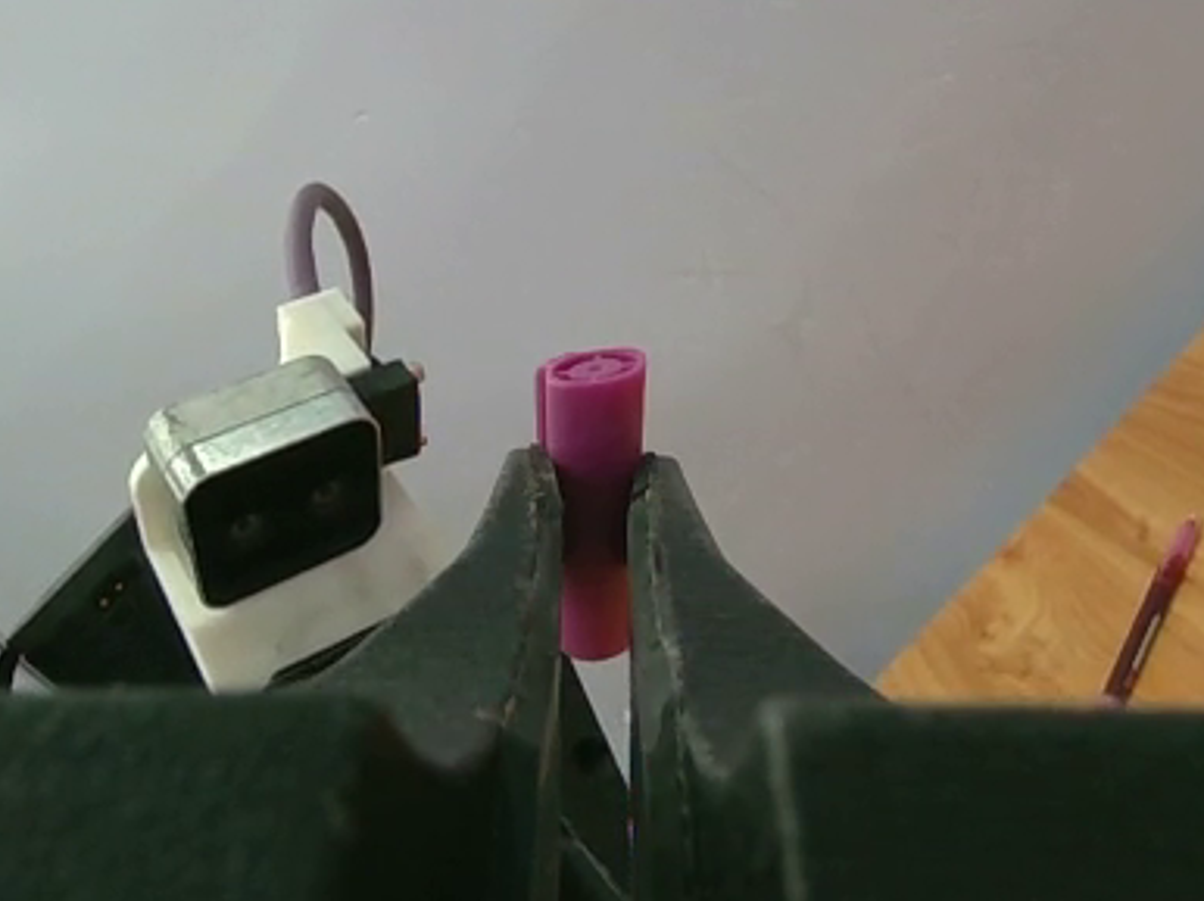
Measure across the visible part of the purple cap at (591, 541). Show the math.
True size ≈ 3.6 cm
Endpoints: (591, 353), (591, 659)
Size in the image = 659 − 353 = 306 px
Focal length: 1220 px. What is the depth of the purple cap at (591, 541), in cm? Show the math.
Depth = focal length × true size ÷ size in the image = 1220 × 3.6 ÷ 306 = 14.4 cm
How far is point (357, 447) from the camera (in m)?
0.248
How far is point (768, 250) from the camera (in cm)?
77.8
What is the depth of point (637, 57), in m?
0.759
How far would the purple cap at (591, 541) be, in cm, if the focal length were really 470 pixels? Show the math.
Depth = focal length × true size ÷ size in the image = 470 × 3.6 ÷ 306 = 5.5 cm
